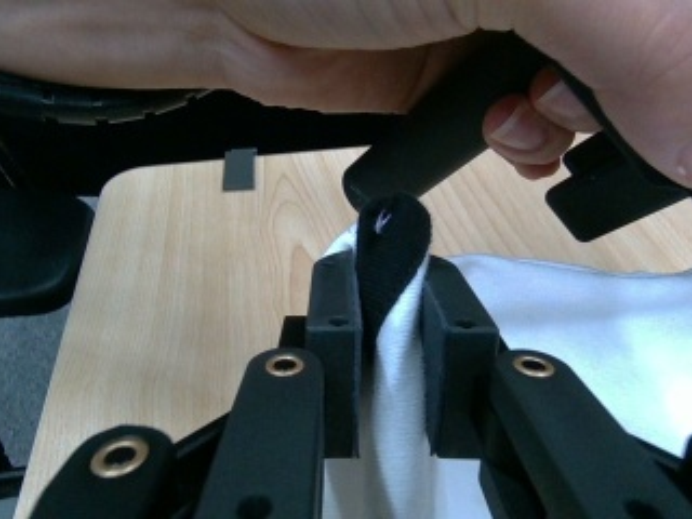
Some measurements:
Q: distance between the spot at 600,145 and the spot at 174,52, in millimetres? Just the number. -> 105
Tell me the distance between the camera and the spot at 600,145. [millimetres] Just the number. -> 118
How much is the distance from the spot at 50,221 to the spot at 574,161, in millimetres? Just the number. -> 276
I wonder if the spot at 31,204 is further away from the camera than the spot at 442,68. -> Yes.
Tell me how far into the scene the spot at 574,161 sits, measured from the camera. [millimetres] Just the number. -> 124
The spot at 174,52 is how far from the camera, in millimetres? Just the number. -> 107
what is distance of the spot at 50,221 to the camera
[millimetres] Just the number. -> 271
